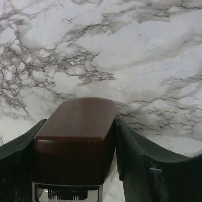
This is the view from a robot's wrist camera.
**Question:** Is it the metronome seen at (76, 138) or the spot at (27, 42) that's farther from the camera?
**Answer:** The spot at (27, 42)

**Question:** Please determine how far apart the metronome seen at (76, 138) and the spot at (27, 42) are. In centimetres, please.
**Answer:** 33.4 centimetres

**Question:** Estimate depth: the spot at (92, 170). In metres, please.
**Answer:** 0.105 metres

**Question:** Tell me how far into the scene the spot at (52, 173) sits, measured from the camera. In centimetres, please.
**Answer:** 10.2 centimetres

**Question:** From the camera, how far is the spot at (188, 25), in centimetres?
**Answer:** 25.1 centimetres

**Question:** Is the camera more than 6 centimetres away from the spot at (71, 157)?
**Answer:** Yes

